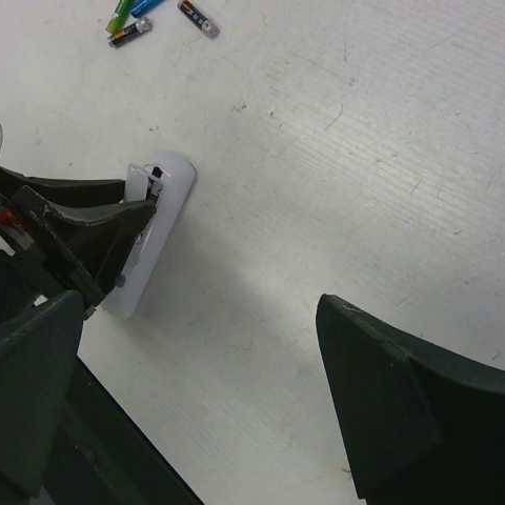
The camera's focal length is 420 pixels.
**Question:** distance from camera to the dark battery @ (135,31)?
A: 24.0 cm
B: 34.8 cm
**Answer:** B

**Question:** Relative to where the hand is now, is the dark battery @ (135,31) left or right?
A: left
B: right
**Answer:** A

